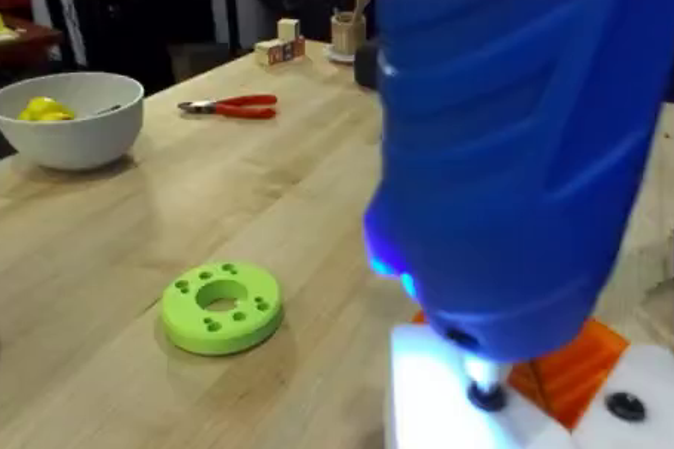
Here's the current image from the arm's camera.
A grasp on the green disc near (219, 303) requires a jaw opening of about 0.085 m.
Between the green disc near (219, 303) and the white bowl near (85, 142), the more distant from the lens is the white bowl.
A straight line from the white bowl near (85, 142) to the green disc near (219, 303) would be 0.261 m long.
